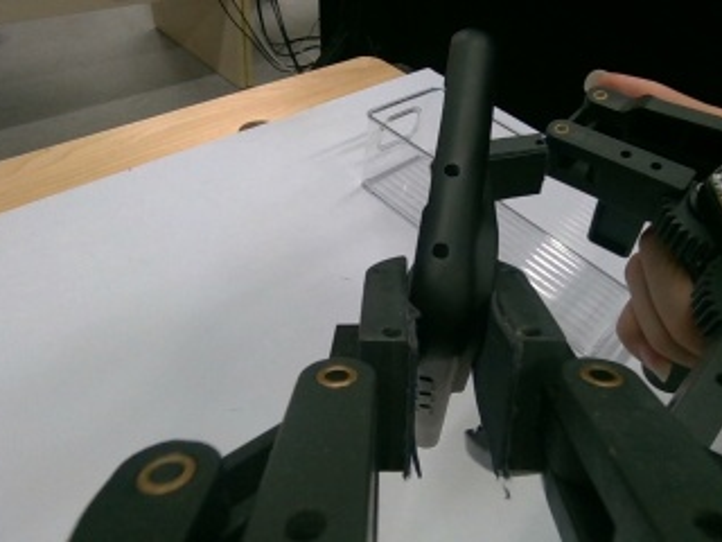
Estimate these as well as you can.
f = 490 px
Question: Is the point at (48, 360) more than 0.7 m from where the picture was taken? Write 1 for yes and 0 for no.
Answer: 0

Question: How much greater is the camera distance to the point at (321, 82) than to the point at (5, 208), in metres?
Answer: It's 0.205 m farther away.

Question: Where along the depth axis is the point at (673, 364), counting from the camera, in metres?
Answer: Its depth is about 0.178 m.

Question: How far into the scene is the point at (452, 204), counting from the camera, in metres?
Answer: Somewhere near 0.089 m.

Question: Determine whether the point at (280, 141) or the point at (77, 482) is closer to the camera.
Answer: The point at (77, 482), by the look of it.

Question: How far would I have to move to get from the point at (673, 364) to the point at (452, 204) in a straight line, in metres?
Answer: Best guess: 0.143 m.

